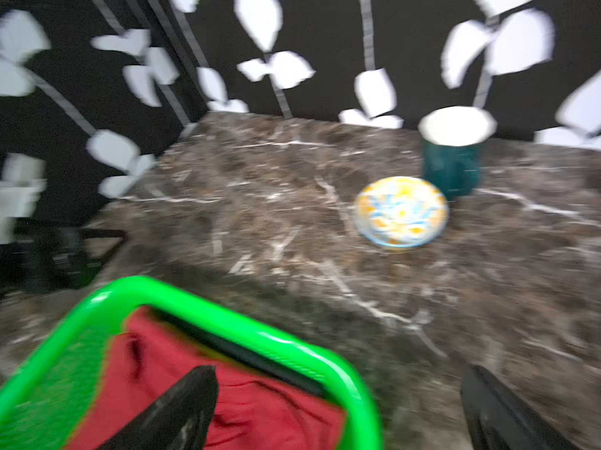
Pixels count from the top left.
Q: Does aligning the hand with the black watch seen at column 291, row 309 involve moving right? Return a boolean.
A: no black watch in view
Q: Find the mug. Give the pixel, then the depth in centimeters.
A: column 452, row 167, 34.0 cm
